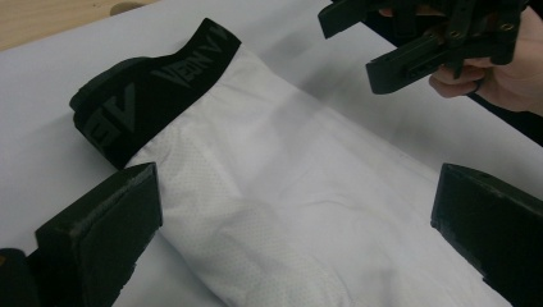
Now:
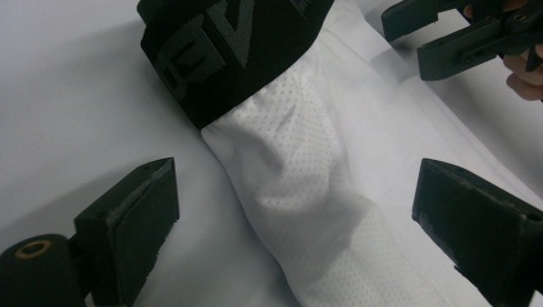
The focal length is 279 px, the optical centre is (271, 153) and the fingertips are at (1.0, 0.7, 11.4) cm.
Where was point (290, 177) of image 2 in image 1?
[172, 194]
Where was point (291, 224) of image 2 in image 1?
[180, 225]
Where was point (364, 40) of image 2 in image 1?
[263, 82]
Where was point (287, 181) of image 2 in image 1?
[170, 197]
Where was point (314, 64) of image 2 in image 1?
[195, 117]
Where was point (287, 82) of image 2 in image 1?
[165, 135]
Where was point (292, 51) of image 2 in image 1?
[169, 115]
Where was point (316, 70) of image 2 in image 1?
[198, 121]
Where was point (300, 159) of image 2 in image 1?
[177, 182]
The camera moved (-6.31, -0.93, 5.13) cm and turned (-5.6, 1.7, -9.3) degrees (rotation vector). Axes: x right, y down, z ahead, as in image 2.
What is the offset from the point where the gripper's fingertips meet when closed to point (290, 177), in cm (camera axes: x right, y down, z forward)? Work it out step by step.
In image 1: (172, 194)
Lens distortion: small
Corrected for the turn = (172, 194) rotated by (5.6, -1.7, 9.3) degrees = (160, 150)
Disparity in x = 160 - 290 = -130 px
Pixels from centre = 160 - 271 = -111 px
Depth = (focal length × move right - pixels from centre × move ahead) / disparity = (279 × (-6.31) - (-111) × 5.13) / (-130) = (-1760.49 - (-569.43)) / (-130) = -1191.06 / (-130) = 9.2 cm
Right of the camera = (x - centre x) × depth / focal length = (290 - 271) × 9.2 / 279 = 0.6 cm
Down from the camera = (y - centre y) × depth / focal length = (177 - 153) × 9.2 / 279 = 0.8 cm
Offset = (right, down, depth) - fingertips = (0.6, 0.8, 9.2) - (1.0, 0.7, 11.4) = (-0.4, 0.1, -2.2) cm
Between the fingers? yes
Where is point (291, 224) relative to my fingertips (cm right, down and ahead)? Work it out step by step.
In image 1: (180, 225)
Lens distortion: small
Corrected for the turn = (180, 225) rotated by (5.6, -1.7, 9.3) degrees = (164, 181)
Disparity in x = 164 - 291 = -127 px
Pixels from centre = 164 - 271 = -107 px
Depth = (focal length × move right - pixels from centre × move ahead) / disparity = (279 × (-6.31) - (-107) × 5.13) / (-127) = (-1760.49 - (-548.91)) / (-127) = -1211.58 / (-127) = 9.5 cm
Right of the camera = (x - centre x) × depth / focal length = (291 - 271) × 9.5 / 279 = 0.7 cm
Down from the camera = (y - centre y) × depth / focal length = (224 - 153) × 9.5 / 279 = 2.4 cm
Offset = (right, down, depth) - fingertips = (0.7, 2.4, 9.5) - (1.0, 0.7, 11.4) = (-0.3, 1.7, -1.9) cm
Between the fingers? maybe
